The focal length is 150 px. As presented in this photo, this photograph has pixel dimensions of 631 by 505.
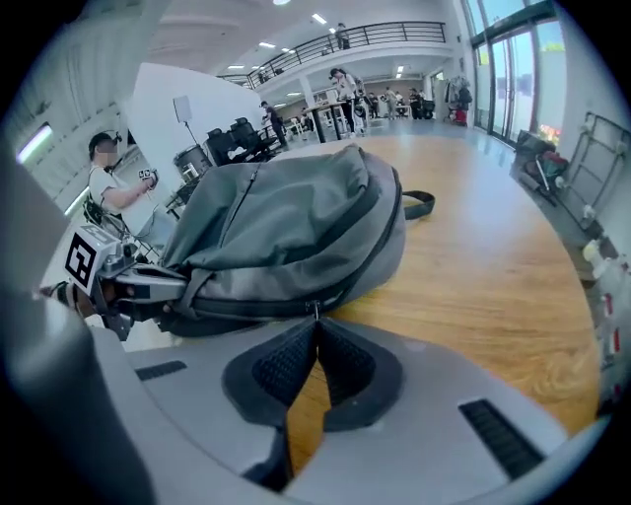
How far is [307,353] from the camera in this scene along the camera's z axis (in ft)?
0.294

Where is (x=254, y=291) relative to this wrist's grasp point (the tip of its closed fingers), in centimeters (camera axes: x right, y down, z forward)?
(-5.9, -0.7, 3.3)

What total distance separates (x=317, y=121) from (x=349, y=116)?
0.716m

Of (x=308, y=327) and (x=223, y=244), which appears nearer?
(x=308, y=327)

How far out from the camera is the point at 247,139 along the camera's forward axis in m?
2.465

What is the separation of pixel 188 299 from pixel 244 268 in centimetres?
9.5

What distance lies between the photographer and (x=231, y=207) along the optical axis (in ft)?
0.870

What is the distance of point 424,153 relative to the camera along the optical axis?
350 millimetres

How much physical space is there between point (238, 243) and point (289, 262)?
0.083m

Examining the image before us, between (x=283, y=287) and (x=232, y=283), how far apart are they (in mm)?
69

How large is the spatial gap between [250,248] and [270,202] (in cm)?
8.0

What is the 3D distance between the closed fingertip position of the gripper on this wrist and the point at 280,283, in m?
0.045

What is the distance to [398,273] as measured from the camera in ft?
0.496

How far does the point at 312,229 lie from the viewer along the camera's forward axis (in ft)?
0.490

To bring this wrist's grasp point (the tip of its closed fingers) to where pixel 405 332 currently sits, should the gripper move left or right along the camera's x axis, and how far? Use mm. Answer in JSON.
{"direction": "right", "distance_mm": 83}

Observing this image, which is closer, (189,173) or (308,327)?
(308,327)

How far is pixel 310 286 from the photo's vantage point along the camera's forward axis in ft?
0.433

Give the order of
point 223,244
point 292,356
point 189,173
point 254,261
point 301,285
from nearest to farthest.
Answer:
1. point 292,356
2. point 301,285
3. point 254,261
4. point 223,244
5. point 189,173

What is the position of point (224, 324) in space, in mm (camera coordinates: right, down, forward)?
(-115, 93, 149)

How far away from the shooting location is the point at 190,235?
0.749ft

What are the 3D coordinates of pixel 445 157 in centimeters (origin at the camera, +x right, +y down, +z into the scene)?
(36.1, -25.7, 31.2)

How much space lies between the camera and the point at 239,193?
27.4cm

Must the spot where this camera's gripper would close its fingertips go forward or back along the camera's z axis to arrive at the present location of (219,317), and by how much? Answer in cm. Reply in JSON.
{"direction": "forward", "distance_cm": 4.2}

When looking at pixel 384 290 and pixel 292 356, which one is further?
pixel 384 290

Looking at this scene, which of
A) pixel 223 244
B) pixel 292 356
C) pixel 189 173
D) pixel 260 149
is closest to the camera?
pixel 292 356

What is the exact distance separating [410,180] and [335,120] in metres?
3.013

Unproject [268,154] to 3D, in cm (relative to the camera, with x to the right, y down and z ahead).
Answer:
(-112.7, -203.6, 287.9)
